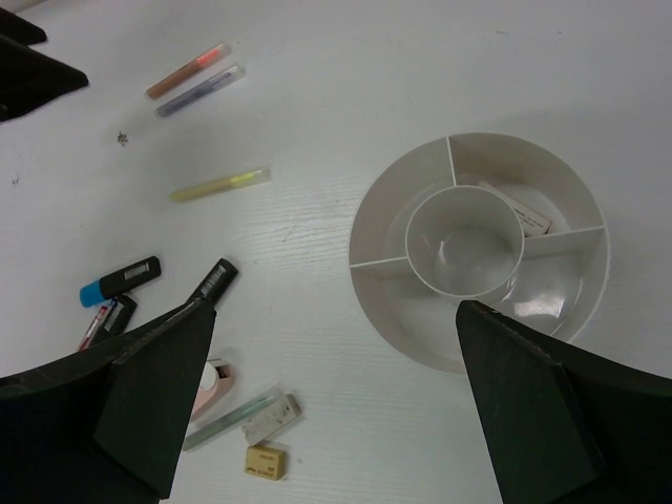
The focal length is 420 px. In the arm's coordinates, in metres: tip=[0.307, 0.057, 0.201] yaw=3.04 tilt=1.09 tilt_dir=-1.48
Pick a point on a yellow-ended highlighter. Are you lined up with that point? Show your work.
Yellow-ended highlighter: at (259, 175)
Going straight down, the gripper lands at: (424, 322)
Offset right in the image ~ -0.158 m
Offset up in the image ~ 0.150 m
Image right, in the arm's axes = (cos(yaw), sin(yaw)) = (cos(3.04), sin(3.04)) = (-0.995, 0.101)
Image up, in the arm's axes = (-sin(yaw), cos(yaw)) = (-0.101, -0.995)
Move = offset right * image right + offset up * image up = -0.158 * (-0.995, 0.101) + 0.150 * (-0.101, -0.995) = (0.142, -0.165) m
Target = tip + move = (0.307, 0.057) + (0.142, -0.165) = (0.449, -0.108) m
Length of the move = sqrt(0.142**2 + (-0.165)**2) = 0.218 m
Lined up (within 0.02 m)? 0.218 >= 0.02, so no
